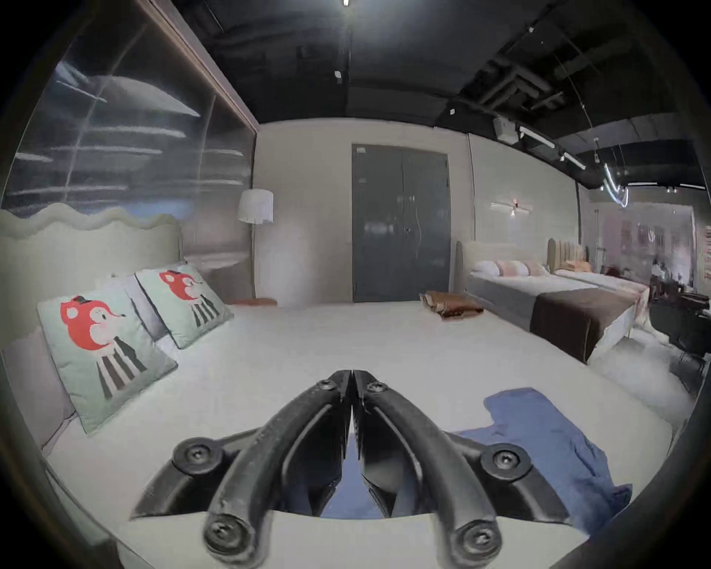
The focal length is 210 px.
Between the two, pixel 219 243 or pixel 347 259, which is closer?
pixel 219 243

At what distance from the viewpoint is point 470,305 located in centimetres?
99.3

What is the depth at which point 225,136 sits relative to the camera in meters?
1.60

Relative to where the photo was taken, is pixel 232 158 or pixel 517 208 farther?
pixel 517 208

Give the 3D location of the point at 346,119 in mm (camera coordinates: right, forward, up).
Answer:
(-142, 2406, 2347)

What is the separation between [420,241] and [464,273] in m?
0.77

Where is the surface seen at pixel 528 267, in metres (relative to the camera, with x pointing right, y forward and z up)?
(2.576, 2.452, 0.244)

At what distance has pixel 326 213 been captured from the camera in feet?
8.66

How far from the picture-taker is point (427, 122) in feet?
7.89

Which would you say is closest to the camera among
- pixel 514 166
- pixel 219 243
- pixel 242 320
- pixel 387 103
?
pixel 242 320

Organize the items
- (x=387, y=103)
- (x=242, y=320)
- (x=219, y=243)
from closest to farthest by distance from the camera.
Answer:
1. (x=242, y=320)
2. (x=219, y=243)
3. (x=387, y=103)

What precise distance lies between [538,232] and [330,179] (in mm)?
3817

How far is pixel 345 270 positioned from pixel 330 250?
0.34 metres

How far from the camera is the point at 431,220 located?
2.78 m

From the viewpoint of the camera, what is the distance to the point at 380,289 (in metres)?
2.91

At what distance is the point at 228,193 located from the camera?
1.90 meters

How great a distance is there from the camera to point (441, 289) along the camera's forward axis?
3.00 meters

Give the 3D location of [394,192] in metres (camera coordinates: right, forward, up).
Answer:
(0.529, 2.669, 1.246)

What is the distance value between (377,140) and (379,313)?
2.59m

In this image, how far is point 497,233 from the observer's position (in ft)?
9.44

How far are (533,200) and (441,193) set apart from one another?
6.802ft

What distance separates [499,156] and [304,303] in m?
4.03
